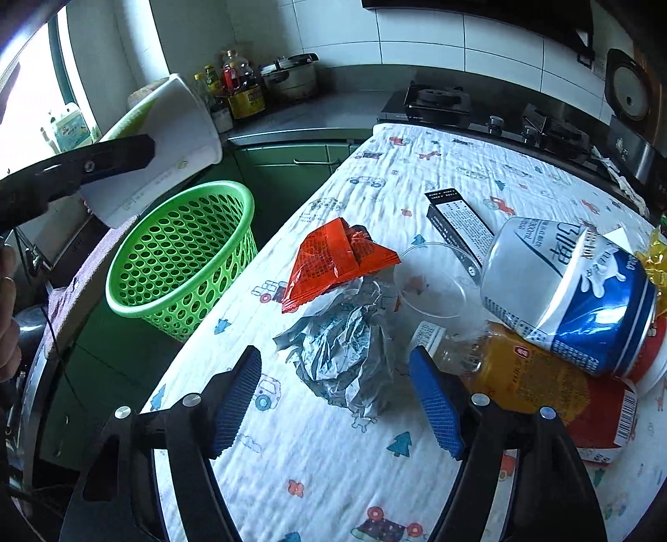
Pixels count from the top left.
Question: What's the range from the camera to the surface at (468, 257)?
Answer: Looks like 21.0 cm.

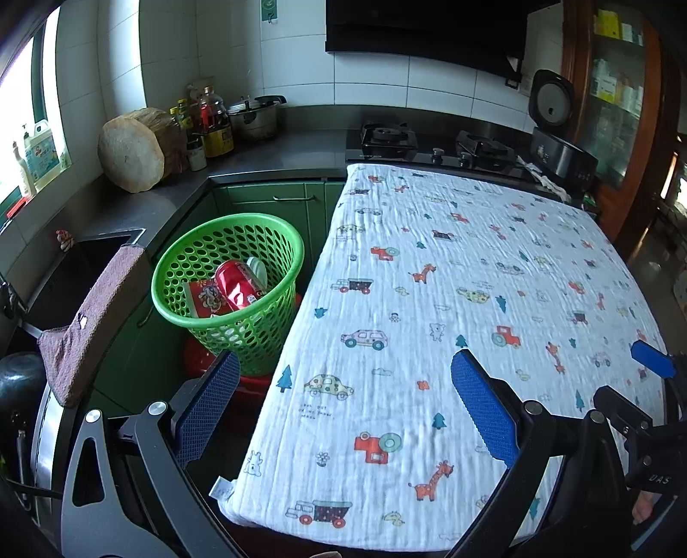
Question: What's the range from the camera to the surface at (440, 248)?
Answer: Looks like 43.1 cm.

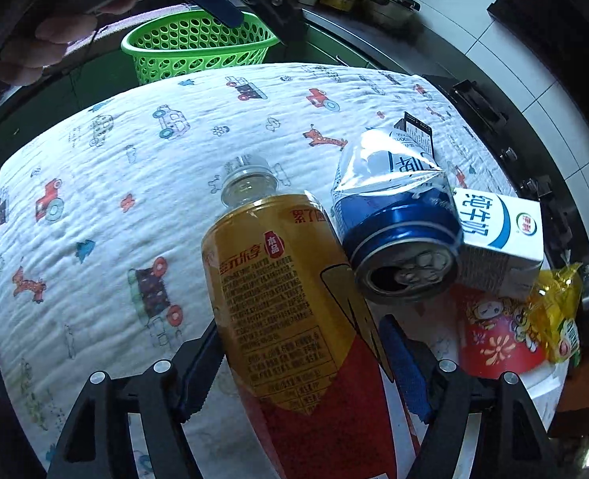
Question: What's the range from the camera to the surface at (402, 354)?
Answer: Looks like 8.2 cm.

